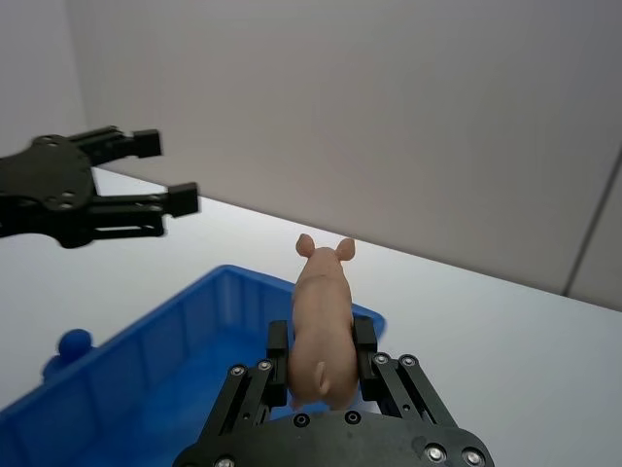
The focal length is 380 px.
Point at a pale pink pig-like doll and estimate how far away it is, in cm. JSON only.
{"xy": [321, 315], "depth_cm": 15.7}
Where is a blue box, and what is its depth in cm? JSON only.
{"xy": [194, 327], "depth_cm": 36.5}
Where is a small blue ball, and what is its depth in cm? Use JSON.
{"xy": [73, 341], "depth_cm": 32.7}
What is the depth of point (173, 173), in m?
0.792
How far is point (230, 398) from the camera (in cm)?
12.3
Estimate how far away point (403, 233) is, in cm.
60.0
